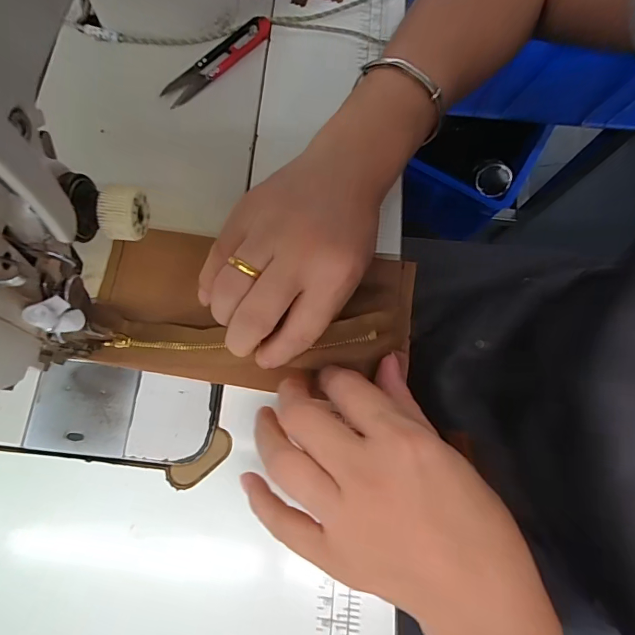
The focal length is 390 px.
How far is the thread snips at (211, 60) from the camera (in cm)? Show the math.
Endpoints: (162, 96), (265, 16)
Physical size ≈ 10.4 cm
Apparent size = √((265 − 162)² + (96 − 16)²) = 130 px
Distance from the camera = focal length × physical size / apparent size = 390 × 10.4 / 130 = 31.2 cm
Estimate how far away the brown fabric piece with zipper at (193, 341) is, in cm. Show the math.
Endpoints: (86, 308), (409, 347)
Physical size ≈ 21.2 cm
Apparent size = √((409 − 86)² + (347 − 308)²) = 325 px
Distance from the camera = focal length × physical size / apparent size = 390 × 21.2 / 325 = 25.4 cm
